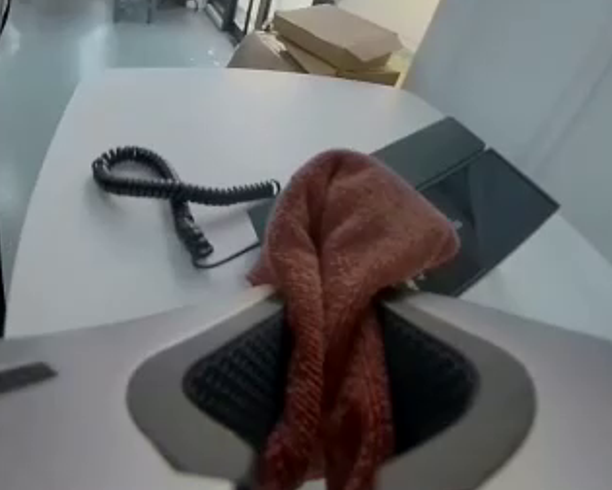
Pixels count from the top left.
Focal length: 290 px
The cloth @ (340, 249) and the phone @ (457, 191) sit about 125 millimeters from each other.
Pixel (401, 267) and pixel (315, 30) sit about 609 millimeters from each other.
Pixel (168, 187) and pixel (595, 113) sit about 604 millimeters from each other.
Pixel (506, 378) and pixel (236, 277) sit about 166 millimeters from each other.
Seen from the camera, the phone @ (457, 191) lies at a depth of 184 millimeters.
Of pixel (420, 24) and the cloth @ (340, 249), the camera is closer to the cloth @ (340, 249).
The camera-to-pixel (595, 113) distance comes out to 320 millimeters.
